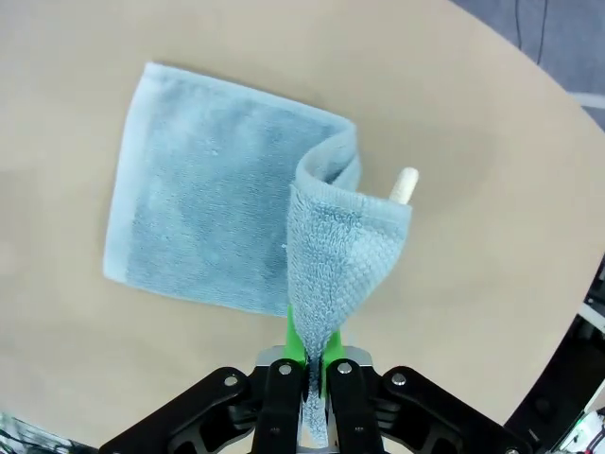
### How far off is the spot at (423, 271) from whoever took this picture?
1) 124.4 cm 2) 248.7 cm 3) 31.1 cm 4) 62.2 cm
3

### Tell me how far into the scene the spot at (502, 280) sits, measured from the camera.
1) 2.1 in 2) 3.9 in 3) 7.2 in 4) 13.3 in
4

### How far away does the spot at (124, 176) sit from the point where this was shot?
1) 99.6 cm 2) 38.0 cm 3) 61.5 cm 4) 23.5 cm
4

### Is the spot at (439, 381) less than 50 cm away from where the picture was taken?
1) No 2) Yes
2

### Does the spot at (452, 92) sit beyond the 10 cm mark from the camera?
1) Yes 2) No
1

